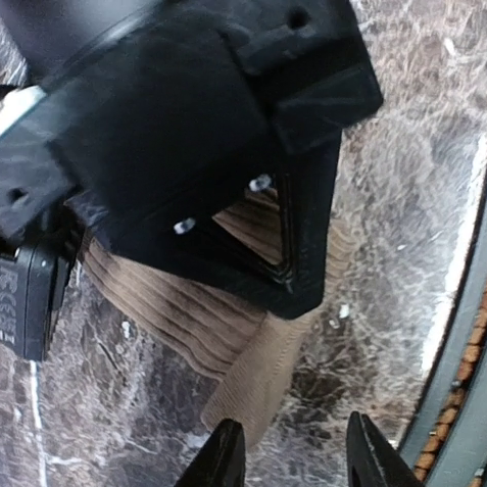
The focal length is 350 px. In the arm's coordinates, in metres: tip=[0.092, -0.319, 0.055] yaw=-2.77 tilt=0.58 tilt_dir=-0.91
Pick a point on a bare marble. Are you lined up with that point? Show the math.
Bare marble: pixel (104, 416)
Where the gripper would land: (315, 387)
Error right in the picture ≈ -0.113 m
Error up in the picture ≈ -0.028 m
Picture right, in the arm's axes = (cos(yaw), sin(yaw)) = (cos(-2.77), sin(-2.77)) = (-0.932, -0.363)
Picture up, in the arm's axes = (-sin(yaw), cos(yaw)) = (0.363, -0.932)
Move = error right × picture right + error up × picture up = -0.113 × (-0.932, -0.363) + (-0.028) × (0.363, -0.932) = (0.095, 0.067) m
Target = tip + move = (0.092, -0.319) + (0.095, 0.067) = (0.187, -0.252) m
Length of the move = √(0.095² + 0.067²) = 0.116 m
Lined up (within 0.02 m)? 0.116 ≥ 0.02, so no
